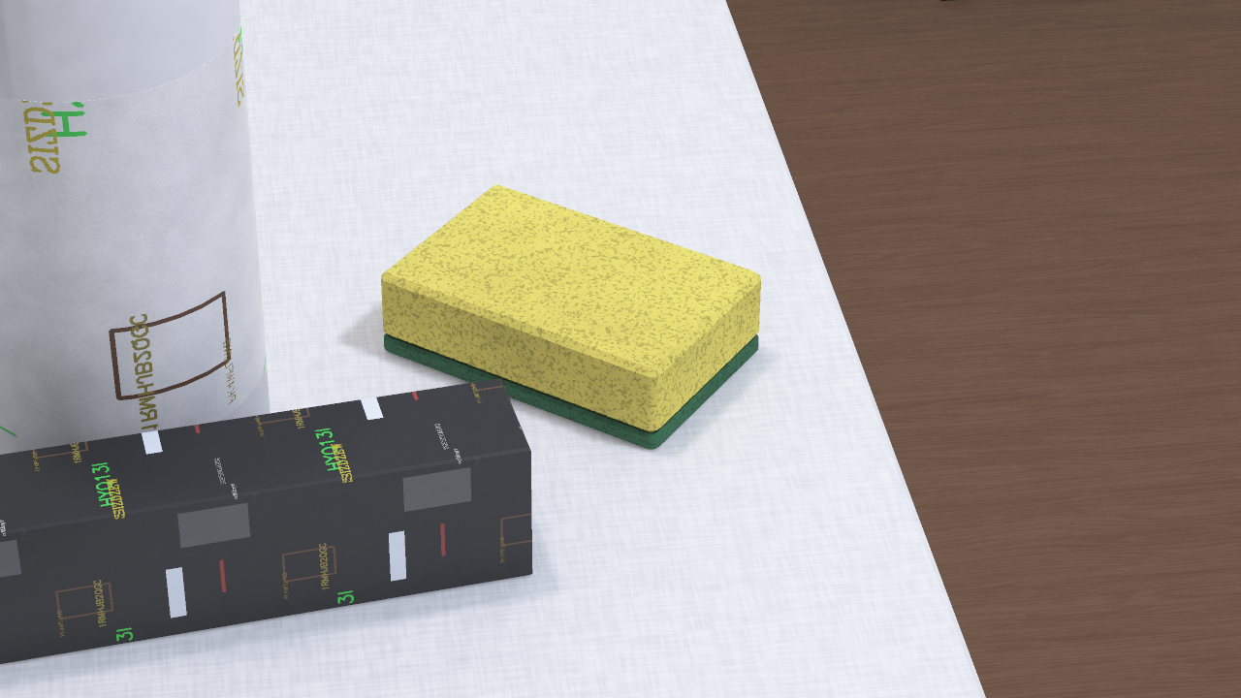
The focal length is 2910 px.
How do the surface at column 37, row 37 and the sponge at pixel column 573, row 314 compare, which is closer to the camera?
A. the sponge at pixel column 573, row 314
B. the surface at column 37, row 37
B
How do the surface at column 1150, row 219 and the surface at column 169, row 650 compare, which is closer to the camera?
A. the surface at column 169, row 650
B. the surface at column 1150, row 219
A
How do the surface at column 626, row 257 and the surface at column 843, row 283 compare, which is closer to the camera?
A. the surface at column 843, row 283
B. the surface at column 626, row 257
B
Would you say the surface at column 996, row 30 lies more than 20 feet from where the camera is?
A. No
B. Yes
A
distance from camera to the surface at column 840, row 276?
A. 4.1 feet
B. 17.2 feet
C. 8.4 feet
C
